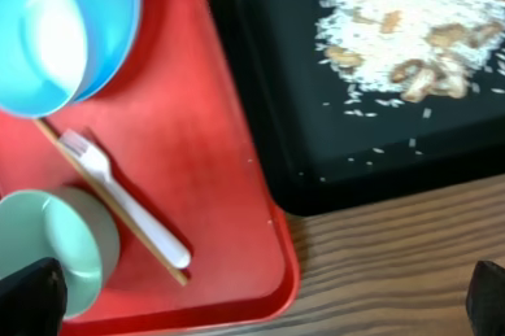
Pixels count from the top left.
The Euclidean distance from the gripper fingertips to the wooden chopstick is 352 millimetres.
Right now, the white fork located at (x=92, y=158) is 321 millimetres from the gripper tips.
With respect to the gripper tips, the lateral displacement of the pale green bowl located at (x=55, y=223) is 206 millimetres to the left.
The approach depth from the fingertips to the pale green bowl is about 256 millimetres.
